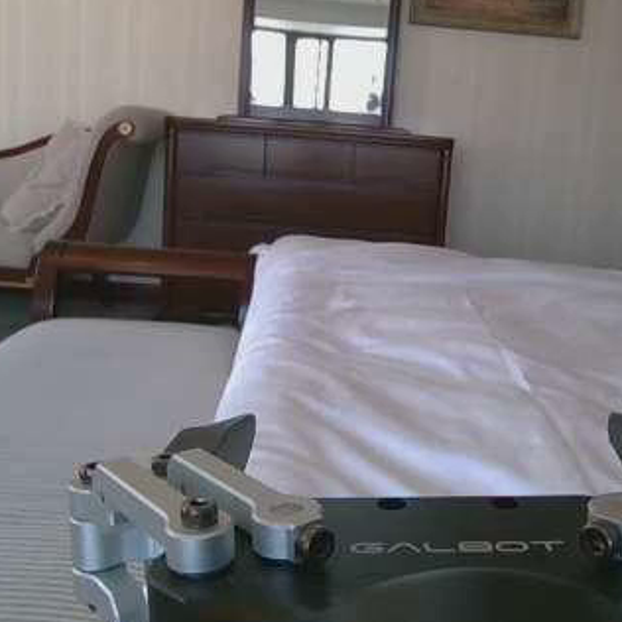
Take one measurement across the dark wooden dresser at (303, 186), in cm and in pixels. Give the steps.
True size: about 112.3 cm
Edge pixels: (168, 182), (447, 192)
Apparent size = sqrt((447 - 168)^2 + (192 - 182)^2) = 279 px
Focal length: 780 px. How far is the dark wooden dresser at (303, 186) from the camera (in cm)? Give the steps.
Distance from the camera = focal length * true size / apparent size = 780 * 112.3 / 279 = 314.0 cm
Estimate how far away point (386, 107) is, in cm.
353.8
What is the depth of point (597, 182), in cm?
371.4
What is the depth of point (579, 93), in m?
3.64
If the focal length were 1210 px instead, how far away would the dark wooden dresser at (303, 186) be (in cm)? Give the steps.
Distance from the camera = focal length * true size / apparent size = 1210 * 112.3 / 279 = 487.0 cm
